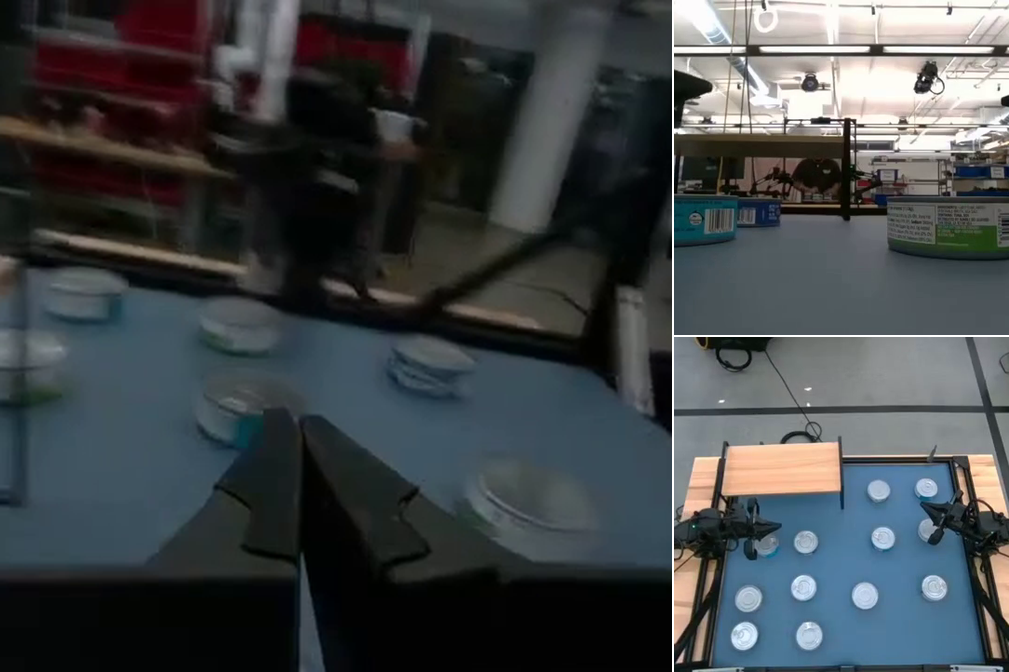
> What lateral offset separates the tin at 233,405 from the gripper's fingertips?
1.0 inches to the left
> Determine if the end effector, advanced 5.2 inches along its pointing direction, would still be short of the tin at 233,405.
Yes
